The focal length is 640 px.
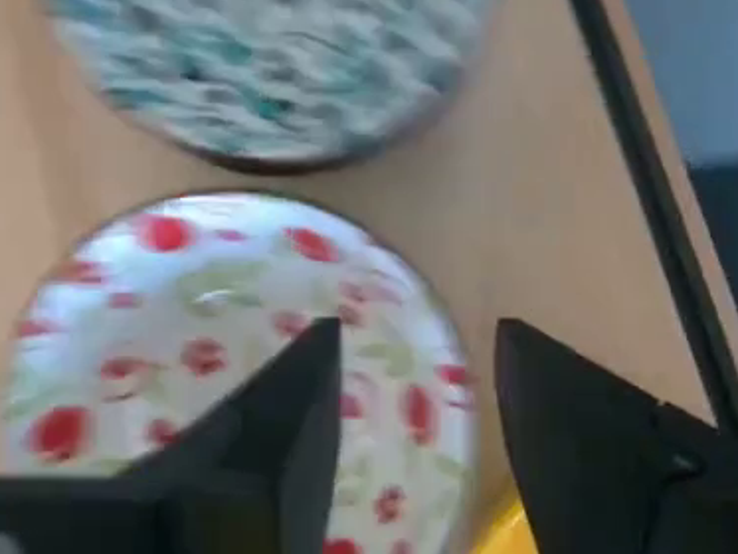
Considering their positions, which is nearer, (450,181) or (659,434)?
(659,434)

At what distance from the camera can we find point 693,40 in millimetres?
1116

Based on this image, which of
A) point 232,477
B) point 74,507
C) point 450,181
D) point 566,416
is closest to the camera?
point 74,507

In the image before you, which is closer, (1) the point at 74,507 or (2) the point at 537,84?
(1) the point at 74,507

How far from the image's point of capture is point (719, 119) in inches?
43.43

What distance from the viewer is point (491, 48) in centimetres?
29.3

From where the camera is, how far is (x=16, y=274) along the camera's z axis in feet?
1.059

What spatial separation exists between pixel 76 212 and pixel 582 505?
0.311 meters

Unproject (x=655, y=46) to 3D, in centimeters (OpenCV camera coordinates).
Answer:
(49.5, -39.9, 111.4)

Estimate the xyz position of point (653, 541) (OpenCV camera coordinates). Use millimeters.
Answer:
(27, 25, 63)

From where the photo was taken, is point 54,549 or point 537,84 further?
point 537,84

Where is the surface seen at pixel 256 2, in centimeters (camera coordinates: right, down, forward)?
(-4.3, -10.4, 24.1)

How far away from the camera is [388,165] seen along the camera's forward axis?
0.942 feet

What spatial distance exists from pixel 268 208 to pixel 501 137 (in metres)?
0.114

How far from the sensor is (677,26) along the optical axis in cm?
111.8

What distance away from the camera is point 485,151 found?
286 millimetres

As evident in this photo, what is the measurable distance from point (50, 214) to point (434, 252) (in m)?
0.199

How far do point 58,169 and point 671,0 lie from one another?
3.722 ft

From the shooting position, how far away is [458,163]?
0.285m

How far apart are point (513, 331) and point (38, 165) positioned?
0.308 m

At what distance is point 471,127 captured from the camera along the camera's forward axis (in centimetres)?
28.8

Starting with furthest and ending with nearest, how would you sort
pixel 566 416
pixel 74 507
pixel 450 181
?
pixel 450 181, pixel 566 416, pixel 74 507

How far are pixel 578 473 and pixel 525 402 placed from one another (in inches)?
0.64
